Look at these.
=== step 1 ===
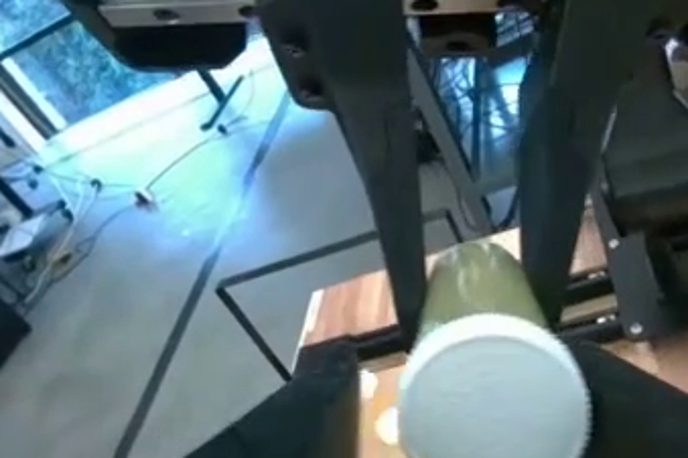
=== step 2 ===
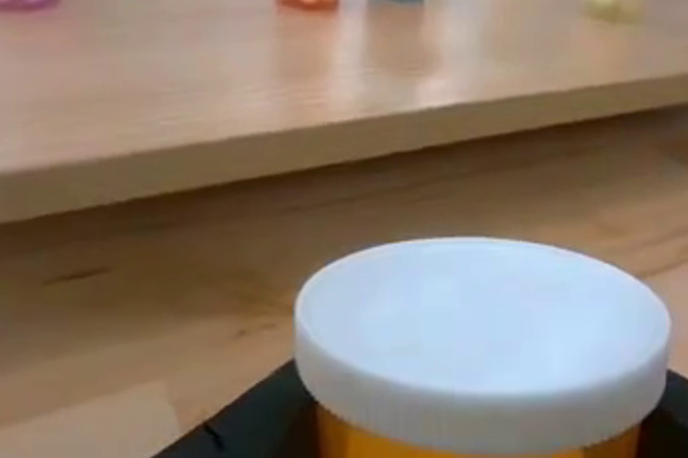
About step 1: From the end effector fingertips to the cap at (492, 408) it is 2.4 cm.
